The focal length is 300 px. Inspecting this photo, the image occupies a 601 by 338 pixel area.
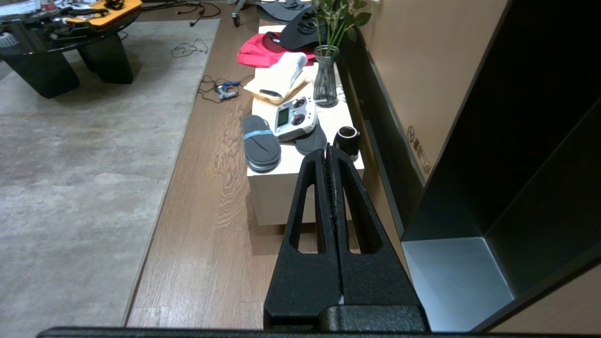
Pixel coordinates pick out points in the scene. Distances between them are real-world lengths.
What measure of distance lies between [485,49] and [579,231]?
495 millimetres

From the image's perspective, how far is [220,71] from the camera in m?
2.165

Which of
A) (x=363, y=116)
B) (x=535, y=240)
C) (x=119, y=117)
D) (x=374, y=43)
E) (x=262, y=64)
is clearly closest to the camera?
(x=535, y=240)

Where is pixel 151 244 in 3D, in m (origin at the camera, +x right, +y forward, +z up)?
(-0.606, 1.231, -0.322)

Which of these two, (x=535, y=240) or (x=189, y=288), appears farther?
(x=189, y=288)

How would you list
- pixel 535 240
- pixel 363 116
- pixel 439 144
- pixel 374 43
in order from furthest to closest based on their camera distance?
pixel 363 116
pixel 374 43
pixel 535 240
pixel 439 144

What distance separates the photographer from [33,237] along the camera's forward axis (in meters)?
1.259

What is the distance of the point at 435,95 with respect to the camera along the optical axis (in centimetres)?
65.5

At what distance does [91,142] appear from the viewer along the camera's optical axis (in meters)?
1.658

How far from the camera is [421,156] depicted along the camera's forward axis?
29.39 inches

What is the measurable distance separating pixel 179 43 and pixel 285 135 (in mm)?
1937

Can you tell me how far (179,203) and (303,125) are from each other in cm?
73.6

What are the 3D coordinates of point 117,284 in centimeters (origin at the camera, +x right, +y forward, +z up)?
(-67.8, 111.5, -44.2)

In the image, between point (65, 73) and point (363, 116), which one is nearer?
point (363, 116)

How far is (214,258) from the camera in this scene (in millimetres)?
1183

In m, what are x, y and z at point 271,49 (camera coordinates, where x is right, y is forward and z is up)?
(-0.135, 1.477, 0.573)

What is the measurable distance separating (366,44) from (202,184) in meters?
0.952

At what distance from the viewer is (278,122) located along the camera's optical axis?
42.07 inches

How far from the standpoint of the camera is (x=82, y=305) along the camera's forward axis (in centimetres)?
106.3

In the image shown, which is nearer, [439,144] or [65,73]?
[439,144]

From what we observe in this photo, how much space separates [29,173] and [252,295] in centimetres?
132.8

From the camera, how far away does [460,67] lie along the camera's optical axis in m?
0.552

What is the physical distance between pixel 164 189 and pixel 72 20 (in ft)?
3.904
